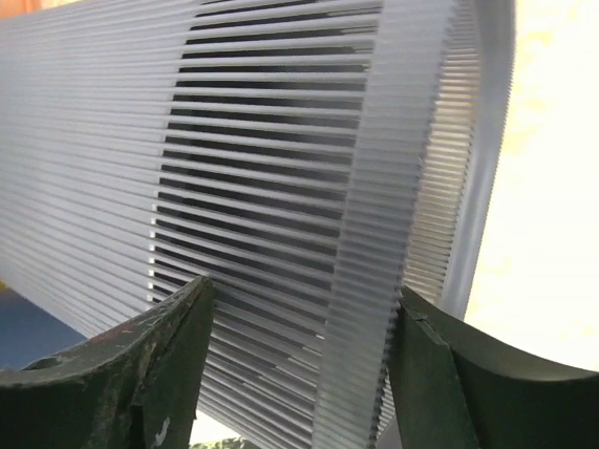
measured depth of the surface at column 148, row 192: 6.0 inches
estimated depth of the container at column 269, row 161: 4.9 inches
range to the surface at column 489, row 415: 2.5 inches
